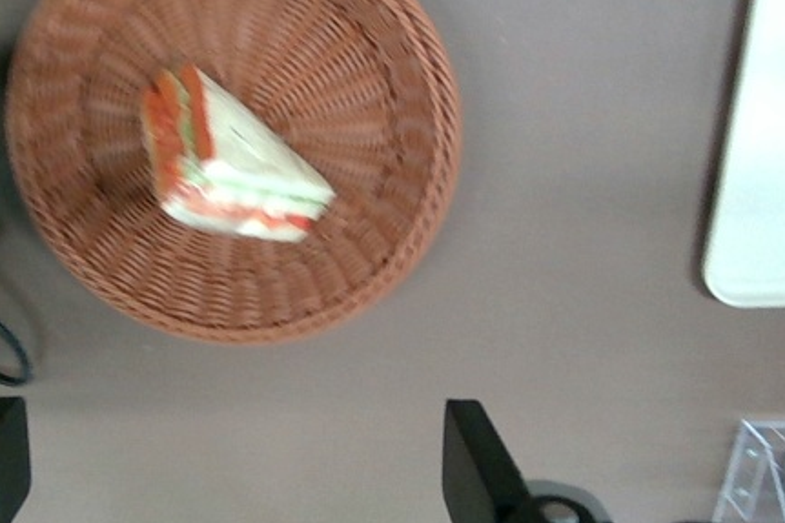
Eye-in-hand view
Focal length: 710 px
How much space is there between your fingertips and the round reddish-brown wicker basket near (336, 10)?
Answer: 14.0 inches
the sandwich less than 20 inches from the end effector fingertips
Answer: Yep
